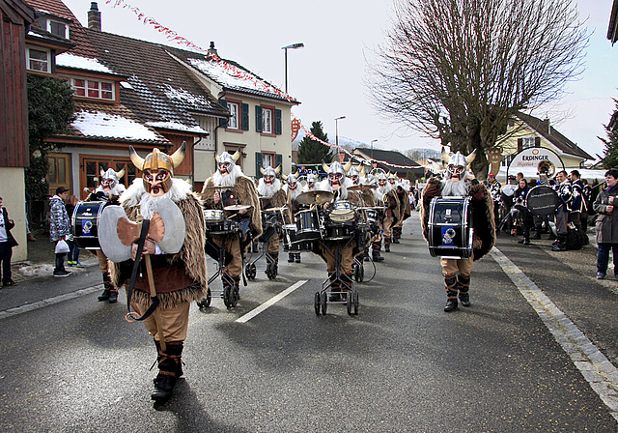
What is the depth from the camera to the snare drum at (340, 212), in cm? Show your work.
Edge pixels: (328, 213), (355, 213)
Physical size across the line of sight ≈ 34.3 cm
Apparent size = 355 − 328 = 27 px
Focal length ≈ 500 px
Depth = focal length × physical size / apparent size = 500 × 34.3 / 27 = 635.2 cm
